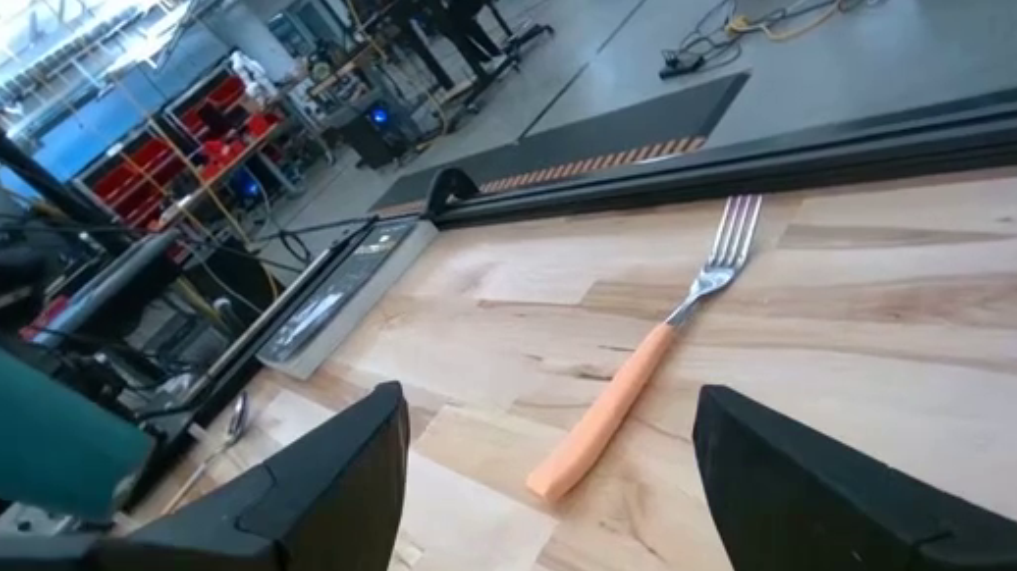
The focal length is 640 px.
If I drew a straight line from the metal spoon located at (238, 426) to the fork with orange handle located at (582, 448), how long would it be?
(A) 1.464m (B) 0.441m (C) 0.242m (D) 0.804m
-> (B)
